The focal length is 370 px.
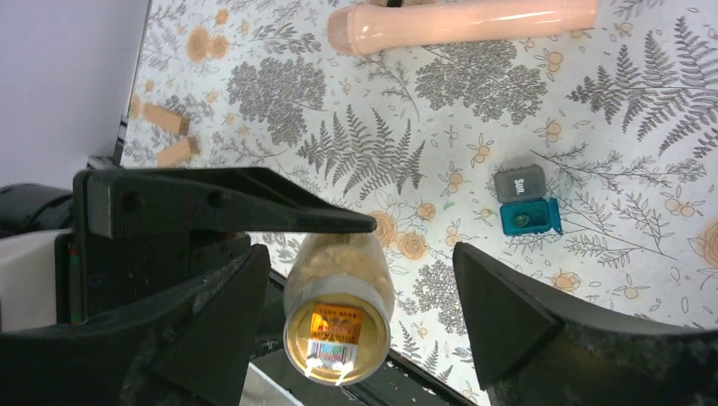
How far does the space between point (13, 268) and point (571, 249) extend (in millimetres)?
356

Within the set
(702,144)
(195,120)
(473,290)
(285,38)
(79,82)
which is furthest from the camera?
(79,82)

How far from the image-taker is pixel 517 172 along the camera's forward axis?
1.013ft

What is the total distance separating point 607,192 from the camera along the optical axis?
0.300 m

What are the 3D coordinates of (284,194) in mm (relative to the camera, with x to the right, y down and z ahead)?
(-43, -7, 205)

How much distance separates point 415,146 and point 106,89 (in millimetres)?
572

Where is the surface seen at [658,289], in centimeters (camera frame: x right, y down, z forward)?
(23.6, 6.6, 28.9)

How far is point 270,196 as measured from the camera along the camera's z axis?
19.0 cm

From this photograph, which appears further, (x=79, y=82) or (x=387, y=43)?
(x=79, y=82)

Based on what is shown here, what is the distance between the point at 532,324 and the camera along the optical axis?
0.081 m

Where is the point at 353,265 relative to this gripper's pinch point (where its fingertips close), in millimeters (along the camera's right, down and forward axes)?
(-3, 6, 4)

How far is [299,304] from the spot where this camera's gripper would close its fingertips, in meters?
0.032

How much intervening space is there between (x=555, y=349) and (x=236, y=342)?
89 millimetres

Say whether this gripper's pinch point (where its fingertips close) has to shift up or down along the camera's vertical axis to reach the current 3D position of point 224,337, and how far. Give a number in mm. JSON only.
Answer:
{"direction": "down", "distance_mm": 19}

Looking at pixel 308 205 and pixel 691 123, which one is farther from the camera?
pixel 691 123

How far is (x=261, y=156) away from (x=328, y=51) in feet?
0.500

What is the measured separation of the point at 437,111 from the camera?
1.179 ft

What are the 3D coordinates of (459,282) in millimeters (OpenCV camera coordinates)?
(38, 29, 144)

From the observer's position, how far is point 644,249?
0.957ft

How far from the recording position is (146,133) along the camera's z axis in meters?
0.565

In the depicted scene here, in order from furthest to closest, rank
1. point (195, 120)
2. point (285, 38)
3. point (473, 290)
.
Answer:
point (195, 120) → point (285, 38) → point (473, 290)

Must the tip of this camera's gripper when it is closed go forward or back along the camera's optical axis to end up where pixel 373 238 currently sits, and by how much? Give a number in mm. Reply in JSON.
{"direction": "forward", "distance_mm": 50}

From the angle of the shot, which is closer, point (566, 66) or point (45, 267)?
point (45, 267)

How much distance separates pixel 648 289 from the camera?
292mm

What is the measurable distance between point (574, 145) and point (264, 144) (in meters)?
0.340

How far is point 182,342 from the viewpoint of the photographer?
81mm

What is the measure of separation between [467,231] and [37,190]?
12.66 inches
